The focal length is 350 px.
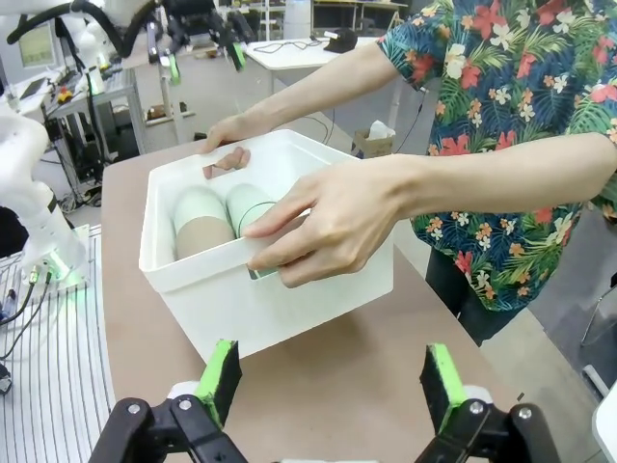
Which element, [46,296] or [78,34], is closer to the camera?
[46,296]

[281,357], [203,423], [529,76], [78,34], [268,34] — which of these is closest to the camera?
[203,423]

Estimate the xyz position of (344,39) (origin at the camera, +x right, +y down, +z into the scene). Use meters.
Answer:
(0.209, -1.194, 1.771)

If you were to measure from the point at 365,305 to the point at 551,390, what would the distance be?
1.456m

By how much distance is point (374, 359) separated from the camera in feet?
1.758

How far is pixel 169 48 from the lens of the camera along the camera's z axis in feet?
1.303

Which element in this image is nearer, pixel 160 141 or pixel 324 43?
pixel 324 43

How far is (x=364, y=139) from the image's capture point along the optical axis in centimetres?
236.5

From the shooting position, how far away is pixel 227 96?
136.90 inches

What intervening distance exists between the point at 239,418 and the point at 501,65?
0.670 meters

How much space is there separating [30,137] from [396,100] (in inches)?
85.58

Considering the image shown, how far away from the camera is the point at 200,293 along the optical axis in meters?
0.320

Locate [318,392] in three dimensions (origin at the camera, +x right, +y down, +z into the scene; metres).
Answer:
(0.015, 0.226, 0.496)

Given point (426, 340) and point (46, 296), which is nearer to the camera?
point (426, 340)

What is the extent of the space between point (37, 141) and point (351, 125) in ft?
9.089

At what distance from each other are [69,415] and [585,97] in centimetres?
105.9

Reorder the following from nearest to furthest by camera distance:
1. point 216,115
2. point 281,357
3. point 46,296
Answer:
1. point 281,357
2. point 46,296
3. point 216,115

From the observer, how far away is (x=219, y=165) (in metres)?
0.569

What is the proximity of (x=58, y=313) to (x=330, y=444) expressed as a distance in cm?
73.6

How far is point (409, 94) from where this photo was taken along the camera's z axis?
12.268 feet

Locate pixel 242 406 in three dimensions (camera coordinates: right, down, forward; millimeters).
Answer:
(-99, 243, 474)

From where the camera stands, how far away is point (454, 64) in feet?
1.667

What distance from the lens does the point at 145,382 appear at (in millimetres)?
488
